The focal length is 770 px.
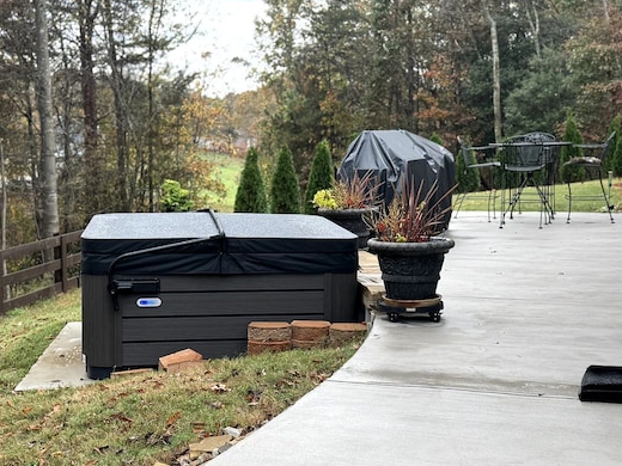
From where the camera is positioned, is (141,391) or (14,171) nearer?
(141,391)

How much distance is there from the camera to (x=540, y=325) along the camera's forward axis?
14.4 feet

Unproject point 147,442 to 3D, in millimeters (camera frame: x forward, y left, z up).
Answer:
(3081, 658, -846)

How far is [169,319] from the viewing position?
4814 mm

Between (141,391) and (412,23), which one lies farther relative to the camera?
(412,23)

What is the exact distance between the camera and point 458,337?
412cm

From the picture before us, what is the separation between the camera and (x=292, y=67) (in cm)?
2476

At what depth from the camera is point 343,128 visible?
24.2 meters

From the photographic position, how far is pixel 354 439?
105 inches

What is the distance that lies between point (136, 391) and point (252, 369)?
0.60 meters

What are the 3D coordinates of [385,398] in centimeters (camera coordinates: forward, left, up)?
(312, -30, -67)

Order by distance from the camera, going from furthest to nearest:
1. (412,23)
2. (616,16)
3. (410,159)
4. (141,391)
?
(412,23)
(616,16)
(410,159)
(141,391)

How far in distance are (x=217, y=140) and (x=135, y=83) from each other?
4.11 metres

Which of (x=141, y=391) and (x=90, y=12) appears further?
(x=90, y=12)

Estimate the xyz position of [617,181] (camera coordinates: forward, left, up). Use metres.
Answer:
(16.02, -6.30, 1.07)

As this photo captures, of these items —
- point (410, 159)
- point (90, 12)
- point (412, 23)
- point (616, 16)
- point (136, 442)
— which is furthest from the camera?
point (412, 23)

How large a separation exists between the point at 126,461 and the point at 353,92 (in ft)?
73.6

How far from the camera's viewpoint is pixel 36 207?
1577 centimetres

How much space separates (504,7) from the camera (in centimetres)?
2393

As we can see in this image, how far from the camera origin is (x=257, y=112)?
27.1m

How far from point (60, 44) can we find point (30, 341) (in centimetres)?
1109

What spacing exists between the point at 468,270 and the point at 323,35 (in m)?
19.5

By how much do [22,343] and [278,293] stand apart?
2.27 meters
